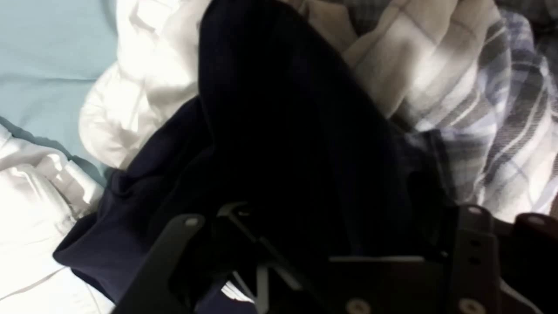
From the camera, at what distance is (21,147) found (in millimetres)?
249

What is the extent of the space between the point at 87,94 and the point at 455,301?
0.280 meters

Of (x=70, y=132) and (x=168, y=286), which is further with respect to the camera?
(x=70, y=132)

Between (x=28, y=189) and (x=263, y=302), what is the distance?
21.2cm

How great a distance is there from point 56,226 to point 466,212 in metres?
0.264

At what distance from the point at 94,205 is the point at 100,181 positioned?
0.076 ft

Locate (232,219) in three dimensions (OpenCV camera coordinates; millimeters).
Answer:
(-18, 22, 116)

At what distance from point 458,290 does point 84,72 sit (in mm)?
282

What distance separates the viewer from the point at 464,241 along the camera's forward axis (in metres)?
0.096

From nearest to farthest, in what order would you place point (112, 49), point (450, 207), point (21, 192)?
point (450, 207)
point (21, 192)
point (112, 49)

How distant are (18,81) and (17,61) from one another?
0.049ft

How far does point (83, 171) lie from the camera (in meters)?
0.268

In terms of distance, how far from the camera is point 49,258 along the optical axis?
0.833 ft

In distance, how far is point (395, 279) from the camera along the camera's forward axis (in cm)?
8.9

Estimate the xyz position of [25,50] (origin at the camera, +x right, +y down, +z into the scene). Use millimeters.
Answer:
(-191, -80, 239)

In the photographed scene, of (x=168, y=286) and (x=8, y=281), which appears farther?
(x=8, y=281)

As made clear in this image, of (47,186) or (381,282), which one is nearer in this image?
(381,282)

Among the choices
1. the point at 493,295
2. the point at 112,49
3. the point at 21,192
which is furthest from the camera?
the point at 112,49

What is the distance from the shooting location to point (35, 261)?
0.253 metres

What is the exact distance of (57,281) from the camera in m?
0.266

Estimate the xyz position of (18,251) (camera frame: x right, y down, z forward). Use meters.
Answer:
(-0.200, 0.071, 0.245)

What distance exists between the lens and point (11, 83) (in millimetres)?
244

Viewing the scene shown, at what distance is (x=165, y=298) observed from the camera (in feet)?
0.264
